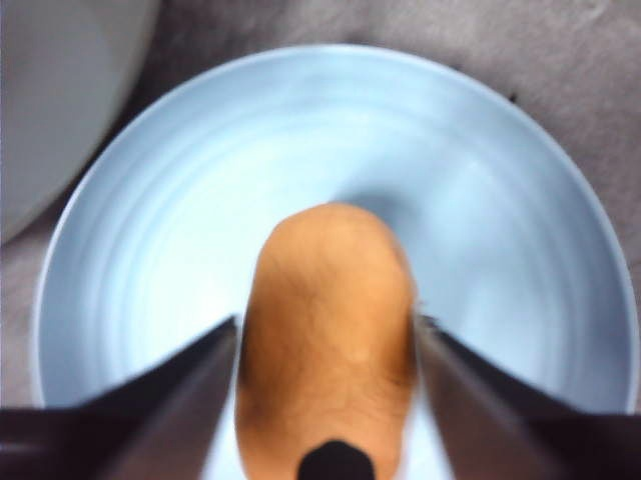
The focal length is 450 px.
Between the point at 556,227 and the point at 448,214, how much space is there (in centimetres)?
3.7

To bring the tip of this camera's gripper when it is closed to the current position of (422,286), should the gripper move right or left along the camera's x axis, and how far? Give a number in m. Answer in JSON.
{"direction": "right", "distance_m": 0.036}

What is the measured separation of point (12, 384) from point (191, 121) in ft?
0.431

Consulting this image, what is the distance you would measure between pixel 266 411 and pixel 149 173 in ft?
0.324

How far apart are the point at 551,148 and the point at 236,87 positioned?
0.352 ft

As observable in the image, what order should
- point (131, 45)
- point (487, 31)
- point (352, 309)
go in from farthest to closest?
point (487, 31)
point (131, 45)
point (352, 309)

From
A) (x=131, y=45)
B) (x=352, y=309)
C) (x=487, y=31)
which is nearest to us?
(x=352, y=309)

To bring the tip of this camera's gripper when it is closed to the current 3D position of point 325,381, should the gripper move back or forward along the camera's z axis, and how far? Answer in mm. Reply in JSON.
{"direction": "back", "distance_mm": 24}

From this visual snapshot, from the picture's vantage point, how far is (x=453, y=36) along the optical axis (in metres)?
0.174

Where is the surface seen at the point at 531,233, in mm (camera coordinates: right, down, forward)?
(74, -2, 166)

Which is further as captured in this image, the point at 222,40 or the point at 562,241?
the point at 222,40

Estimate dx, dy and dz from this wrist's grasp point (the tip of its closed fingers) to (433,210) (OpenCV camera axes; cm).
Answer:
(4.0, -3.7, 3.8)

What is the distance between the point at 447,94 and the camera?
0.153 metres

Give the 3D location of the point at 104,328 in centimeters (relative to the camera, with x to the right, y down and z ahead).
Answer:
(-8.5, 3.4, 17.3)

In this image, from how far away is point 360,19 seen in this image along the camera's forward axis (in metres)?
0.176

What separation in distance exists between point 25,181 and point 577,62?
0.684 ft

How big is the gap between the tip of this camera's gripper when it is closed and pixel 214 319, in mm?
63

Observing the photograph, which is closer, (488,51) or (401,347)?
(401,347)

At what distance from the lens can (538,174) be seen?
15.6 cm

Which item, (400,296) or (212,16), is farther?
(212,16)

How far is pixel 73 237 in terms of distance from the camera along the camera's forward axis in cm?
16.1

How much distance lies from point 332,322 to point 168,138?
0.307 ft

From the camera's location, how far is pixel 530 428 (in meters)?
0.075

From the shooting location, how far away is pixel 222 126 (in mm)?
164

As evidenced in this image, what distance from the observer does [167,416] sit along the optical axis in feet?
0.275

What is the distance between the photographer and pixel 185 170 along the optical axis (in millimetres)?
169

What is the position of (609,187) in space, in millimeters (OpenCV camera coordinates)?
(107, -20, 173)
